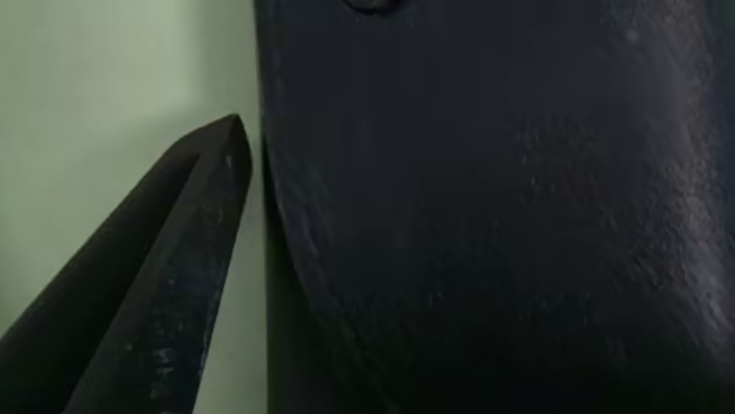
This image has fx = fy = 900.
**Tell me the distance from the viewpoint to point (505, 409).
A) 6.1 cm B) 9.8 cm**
B

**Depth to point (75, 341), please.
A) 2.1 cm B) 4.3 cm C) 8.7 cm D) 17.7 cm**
C

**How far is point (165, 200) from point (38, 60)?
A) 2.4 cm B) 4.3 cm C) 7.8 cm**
B

